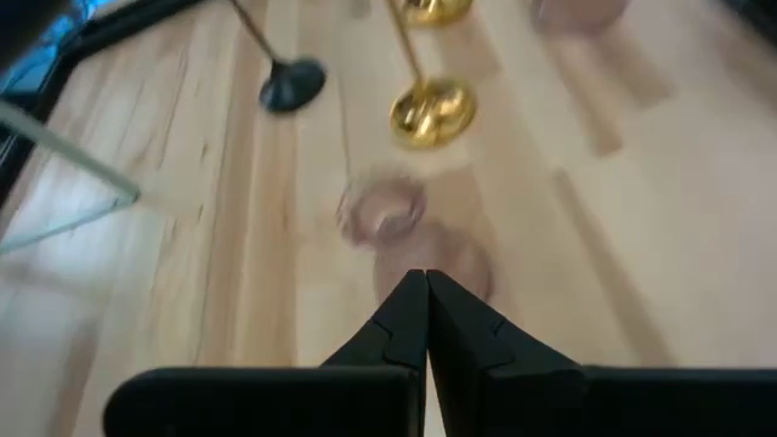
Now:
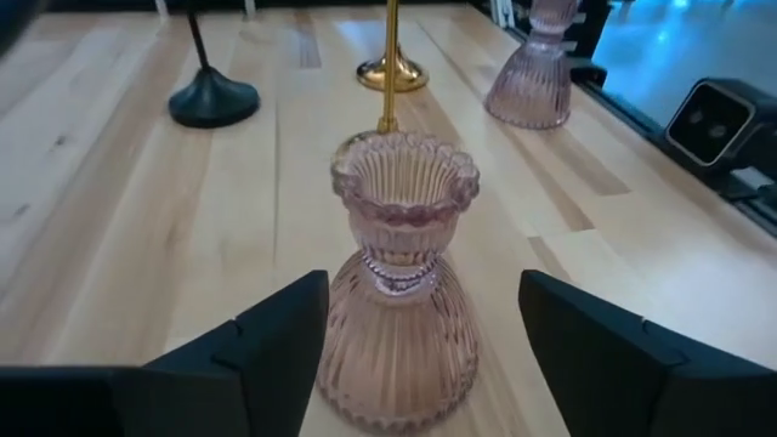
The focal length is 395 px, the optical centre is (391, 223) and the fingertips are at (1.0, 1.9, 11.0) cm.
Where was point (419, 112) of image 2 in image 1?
[465, 45]
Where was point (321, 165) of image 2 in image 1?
[380, 124]
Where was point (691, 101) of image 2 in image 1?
out of view
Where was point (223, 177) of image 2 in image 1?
[309, 157]
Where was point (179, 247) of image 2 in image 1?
[291, 228]
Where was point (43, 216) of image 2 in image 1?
[211, 215]
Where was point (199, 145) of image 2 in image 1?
[288, 130]
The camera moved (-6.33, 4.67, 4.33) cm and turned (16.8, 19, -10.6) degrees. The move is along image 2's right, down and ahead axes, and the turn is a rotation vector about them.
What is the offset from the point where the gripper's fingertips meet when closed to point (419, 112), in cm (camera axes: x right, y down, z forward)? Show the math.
Match in image 1: (465, 45)
Lens distortion: small
Corrected for the turn = (465, 45) rotated by (-16.8, -19, 10.6) degrees = (350, 176)
Shift in x = 350 - 419 = -69 px
Pixels from centre = 350 - 391 = -41 px
Depth = (focal length * move right - pixels from centre * move ahead) / shift = (395 * (-6.33) - (-41) * 4.33) / (-69) = (-2500.35 - (-177.53)) / (-69) = -2322.82 / (-69) = 33.7 cm
Right of the camera = (x - centre x) * depth / focal length = (419 - 391) * 33.7 / 395 = 2.4 cm
Down from the camera = (y - centre y) * depth / focal length = (112 - 223) * 33.7 / 395 = -9.5 cm
From the fingertips = (right, down, depth) - fingertips = (2.4, -9.5, 33.7) - (1.0, 1.9, 11.0) = (1.4, -11.4, 22.7) cm
If I closed now, would that point be between the fingertips? no
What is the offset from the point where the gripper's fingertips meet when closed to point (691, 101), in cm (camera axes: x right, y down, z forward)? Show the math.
Match in image 1: out of view, so can't triangulate
Estimated depth: about 26.5 cm
Right of the camera: about 20.5 cm
Down from the camera: about -8.3 cm
From the fingertips = (right, down, depth) - fingertips = (20.5, -8.3, 26.5) - (1.0, 1.9, 11.0) = (19.5, -10.2, 15.5) cm
If I closed now, would that point be between the fingertips? no
